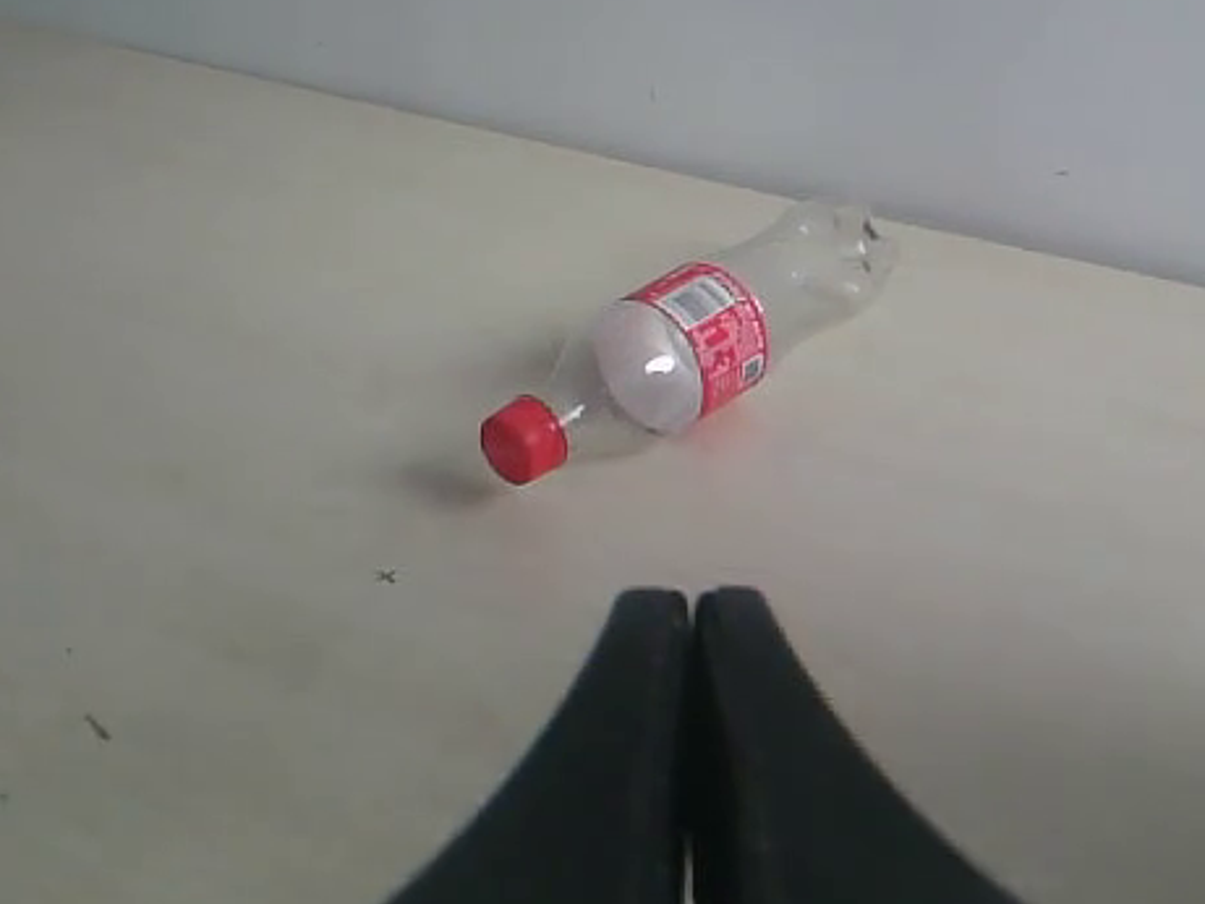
The real-world width of the bottle is close to six centimetres.
The camera sees the bottle at a depth of fifty-three centimetres.
